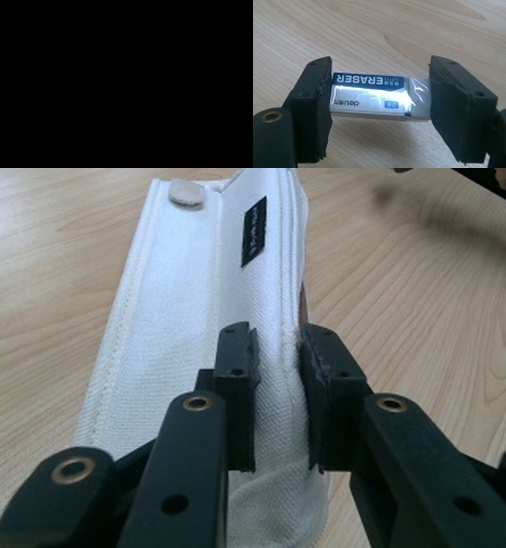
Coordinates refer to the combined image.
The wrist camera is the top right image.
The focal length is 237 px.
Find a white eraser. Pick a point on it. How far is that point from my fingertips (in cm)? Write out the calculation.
Where the fingertips would meet: at (378, 75), depth ≈ 11.2 cm
White eraser: at (377, 96), depth ≈ 8.7 cm
Forward = object depth − fingertip depth = 8.7 − 11.2 = -2.5 cm
Right of the fingertips ≈ -0.3 cm
Down from the fingertips ≈ 0.7 cm
Total distance = √(forward² + right² + down²) = √((-2.5)² + (-0.3)² + 0.7²) = 2.6 cm
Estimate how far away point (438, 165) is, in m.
0.129
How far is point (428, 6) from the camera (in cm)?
17.8
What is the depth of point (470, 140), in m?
0.073
